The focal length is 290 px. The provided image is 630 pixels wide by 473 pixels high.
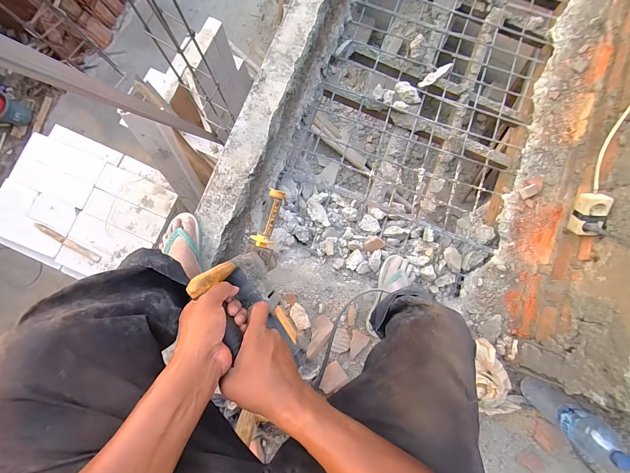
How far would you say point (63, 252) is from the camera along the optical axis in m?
2.027

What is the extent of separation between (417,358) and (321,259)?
59.3 centimetres

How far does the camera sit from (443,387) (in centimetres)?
38.2

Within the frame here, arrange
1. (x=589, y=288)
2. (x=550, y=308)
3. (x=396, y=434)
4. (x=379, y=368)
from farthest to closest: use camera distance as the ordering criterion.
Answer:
(x=550, y=308) > (x=589, y=288) > (x=379, y=368) > (x=396, y=434)

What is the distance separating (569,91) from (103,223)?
2.662 metres

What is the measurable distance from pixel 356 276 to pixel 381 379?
21.19 inches

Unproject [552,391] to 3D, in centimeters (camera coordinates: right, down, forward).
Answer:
(65.8, 43.0, 79.8)

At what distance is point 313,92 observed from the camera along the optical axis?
1.064 metres

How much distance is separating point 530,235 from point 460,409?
0.806 m

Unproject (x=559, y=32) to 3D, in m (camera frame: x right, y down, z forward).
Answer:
(0.914, -0.761, 1.074)

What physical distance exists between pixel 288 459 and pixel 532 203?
41.57 inches

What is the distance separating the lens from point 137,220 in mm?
2067

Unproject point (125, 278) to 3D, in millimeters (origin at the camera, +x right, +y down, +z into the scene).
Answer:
(-345, 77, 524)

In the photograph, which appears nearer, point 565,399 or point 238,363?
point 238,363

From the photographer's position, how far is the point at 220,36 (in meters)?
1.936

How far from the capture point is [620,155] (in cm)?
76.7

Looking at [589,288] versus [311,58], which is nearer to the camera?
[589,288]

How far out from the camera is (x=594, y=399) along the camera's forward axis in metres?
0.627

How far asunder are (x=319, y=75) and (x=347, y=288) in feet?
2.564

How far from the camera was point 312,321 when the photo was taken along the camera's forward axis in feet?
3.014

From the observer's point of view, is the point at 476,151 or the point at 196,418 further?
the point at 476,151

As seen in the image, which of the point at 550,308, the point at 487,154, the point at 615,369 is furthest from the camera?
the point at 487,154

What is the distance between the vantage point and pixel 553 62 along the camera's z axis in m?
1.036
